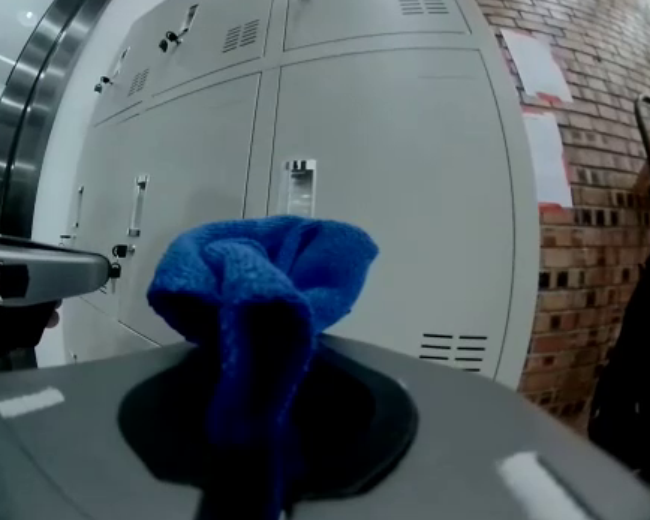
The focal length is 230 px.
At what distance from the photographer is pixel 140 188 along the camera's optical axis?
0.959ft

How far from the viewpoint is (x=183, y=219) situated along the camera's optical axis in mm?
272

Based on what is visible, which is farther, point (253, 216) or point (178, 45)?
point (178, 45)

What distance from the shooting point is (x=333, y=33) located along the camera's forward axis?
8.65 inches

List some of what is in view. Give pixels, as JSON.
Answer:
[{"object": "bunched blue cloth", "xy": [264, 283]}]

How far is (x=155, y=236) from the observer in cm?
28.5

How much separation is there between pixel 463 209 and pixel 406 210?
0.056m

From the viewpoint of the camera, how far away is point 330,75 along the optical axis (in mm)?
224

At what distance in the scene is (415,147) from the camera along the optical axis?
213 mm

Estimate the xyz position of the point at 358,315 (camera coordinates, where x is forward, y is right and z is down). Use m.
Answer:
(0.231, 0.034, 0.055)

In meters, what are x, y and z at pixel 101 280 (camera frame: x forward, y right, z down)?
(0.120, -0.162, 0.024)

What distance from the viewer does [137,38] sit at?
31.3cm

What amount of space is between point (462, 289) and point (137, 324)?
1.484 feet

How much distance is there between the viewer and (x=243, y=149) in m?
0.250

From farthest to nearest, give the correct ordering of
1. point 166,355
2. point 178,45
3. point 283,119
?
point 178,45 > point 283,119 > point 166,355

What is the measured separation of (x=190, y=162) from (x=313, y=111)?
0.191 m

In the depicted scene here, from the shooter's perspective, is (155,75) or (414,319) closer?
(414,319)

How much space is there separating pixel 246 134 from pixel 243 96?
0.066m
